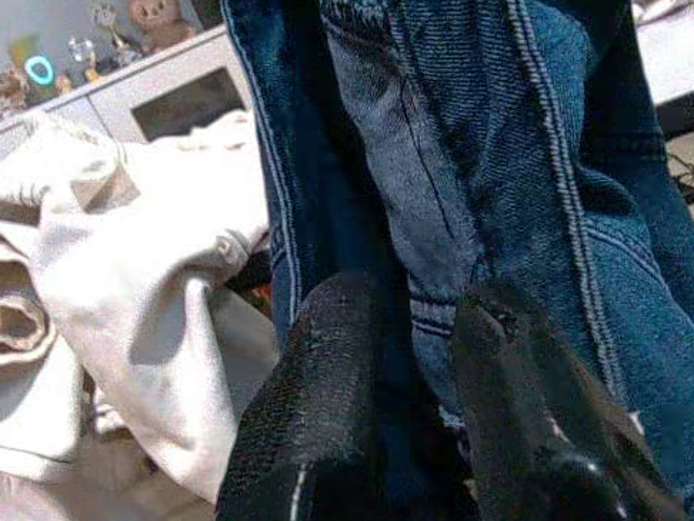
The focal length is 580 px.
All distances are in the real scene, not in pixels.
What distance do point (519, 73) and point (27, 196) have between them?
0.359 metres

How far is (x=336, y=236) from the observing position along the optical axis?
0.573 feet

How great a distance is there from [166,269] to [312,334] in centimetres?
23.9

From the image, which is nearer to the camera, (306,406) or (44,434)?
(306,406)

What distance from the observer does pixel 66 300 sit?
30.9 cm

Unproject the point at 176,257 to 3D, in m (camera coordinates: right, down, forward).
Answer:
(-0.087, -0.001, 0.301)

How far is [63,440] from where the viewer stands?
328 millimetres

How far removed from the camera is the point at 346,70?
0.447ft

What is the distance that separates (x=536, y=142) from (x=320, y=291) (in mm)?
46

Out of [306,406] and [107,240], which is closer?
[306,406]

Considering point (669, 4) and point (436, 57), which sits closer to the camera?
point (436, 57)

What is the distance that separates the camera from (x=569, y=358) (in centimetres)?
7.1

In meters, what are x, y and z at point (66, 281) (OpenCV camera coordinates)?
(-0.149, 0.011, 0.312)

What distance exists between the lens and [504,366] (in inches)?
2.80

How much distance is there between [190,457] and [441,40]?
25.1 cm

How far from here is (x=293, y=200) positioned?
0.167 m

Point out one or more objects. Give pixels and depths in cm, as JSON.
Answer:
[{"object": "jeans", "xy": [509, 139], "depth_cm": 10.1}]

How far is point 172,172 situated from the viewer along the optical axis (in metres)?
0.433
